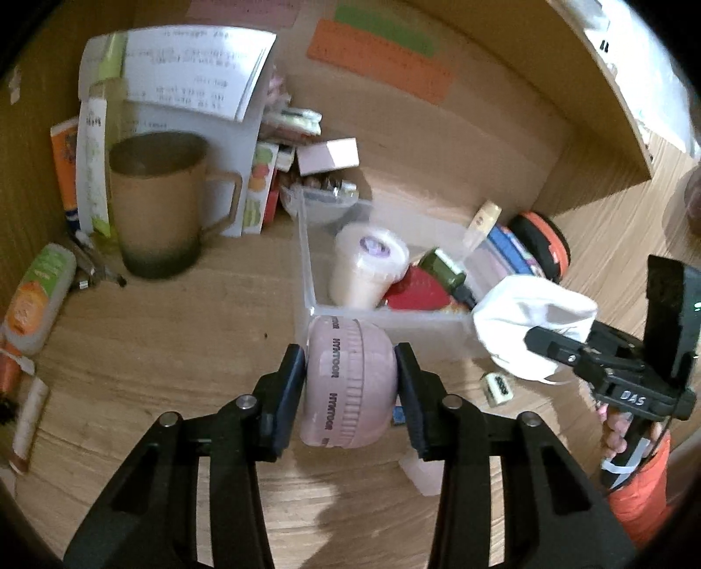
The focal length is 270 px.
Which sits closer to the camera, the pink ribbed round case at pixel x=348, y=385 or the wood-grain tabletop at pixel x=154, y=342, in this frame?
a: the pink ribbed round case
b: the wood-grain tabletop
a
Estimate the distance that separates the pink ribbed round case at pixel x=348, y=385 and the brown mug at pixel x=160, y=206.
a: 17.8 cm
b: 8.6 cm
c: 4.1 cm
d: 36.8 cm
a
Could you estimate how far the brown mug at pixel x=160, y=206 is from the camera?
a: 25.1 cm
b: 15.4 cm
b
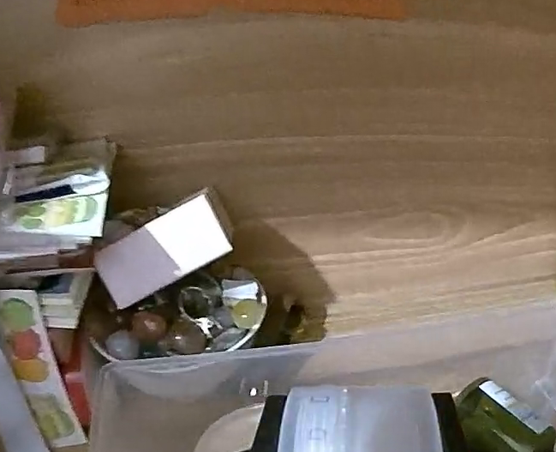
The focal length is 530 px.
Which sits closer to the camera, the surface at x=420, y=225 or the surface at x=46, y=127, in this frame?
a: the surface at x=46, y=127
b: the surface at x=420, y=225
a
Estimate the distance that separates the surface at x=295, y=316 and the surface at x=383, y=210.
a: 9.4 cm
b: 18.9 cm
a
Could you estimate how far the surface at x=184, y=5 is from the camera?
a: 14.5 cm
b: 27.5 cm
b
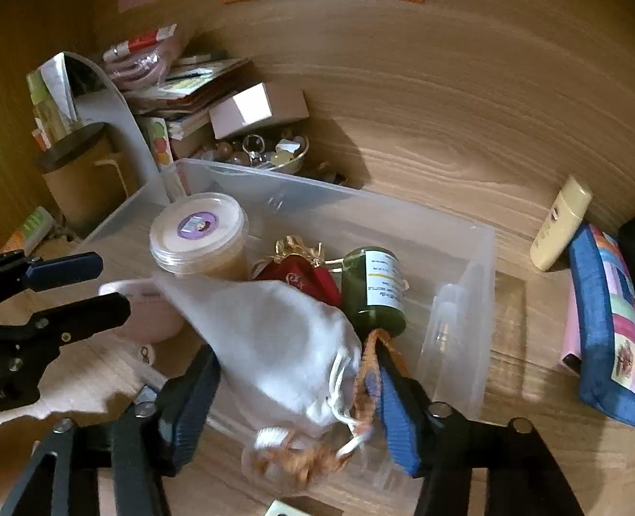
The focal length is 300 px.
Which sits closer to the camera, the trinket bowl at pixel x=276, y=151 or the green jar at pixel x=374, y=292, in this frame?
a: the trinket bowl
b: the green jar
b
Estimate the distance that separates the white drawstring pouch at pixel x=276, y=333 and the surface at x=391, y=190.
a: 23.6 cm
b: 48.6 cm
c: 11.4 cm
a
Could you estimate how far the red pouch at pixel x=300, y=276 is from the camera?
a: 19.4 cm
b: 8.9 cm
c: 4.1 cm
a
